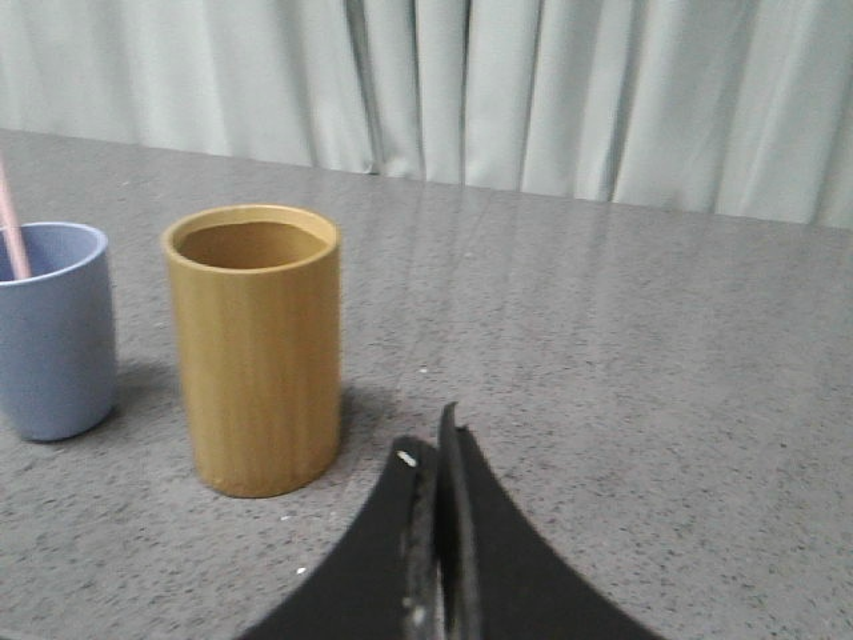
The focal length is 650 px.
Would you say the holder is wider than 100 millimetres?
No
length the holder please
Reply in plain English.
Estimated 151 millimetres.
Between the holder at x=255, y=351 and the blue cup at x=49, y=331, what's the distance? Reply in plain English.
Just about 116 millimetres.
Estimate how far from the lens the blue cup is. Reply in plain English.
Roughly 333 millimetres.
